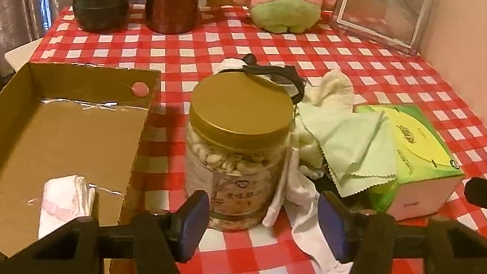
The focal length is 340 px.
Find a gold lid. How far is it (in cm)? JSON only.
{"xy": [242, 112], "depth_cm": 28.1}
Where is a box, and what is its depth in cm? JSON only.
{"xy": [429, 173], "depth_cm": 32.0}
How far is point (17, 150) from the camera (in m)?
0.346
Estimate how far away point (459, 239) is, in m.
0.074
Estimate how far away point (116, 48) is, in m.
0.574
